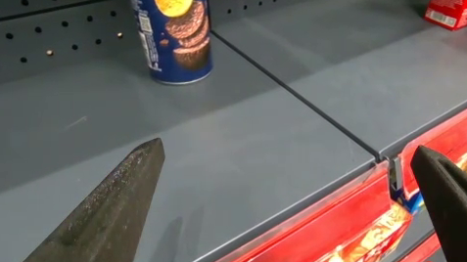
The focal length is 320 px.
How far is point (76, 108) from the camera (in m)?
0.278
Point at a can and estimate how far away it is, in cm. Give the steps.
Position in the image: (169, 11)
Opposite edges: (141, 38), (208, 34)
Size in pixels = sqrt((208 - 141)**2 + (38 - 34)**2) = 67 px
Physical size ~ 6.2 cm
Distance from the camera = focal length * physical size / size in pixels = 320 * 6.2 / 67 = 29.6 cm
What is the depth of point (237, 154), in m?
0.247
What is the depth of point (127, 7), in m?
0.352
